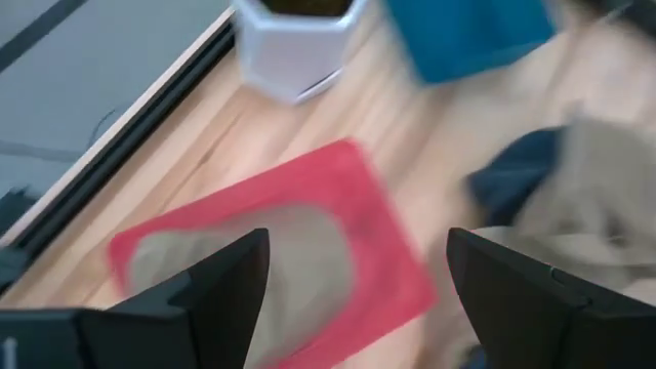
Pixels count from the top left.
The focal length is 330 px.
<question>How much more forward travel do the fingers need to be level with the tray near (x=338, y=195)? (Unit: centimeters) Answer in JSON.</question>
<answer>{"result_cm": 26.9}</answer>
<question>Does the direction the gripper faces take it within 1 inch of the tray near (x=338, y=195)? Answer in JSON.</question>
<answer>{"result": false}</answer>
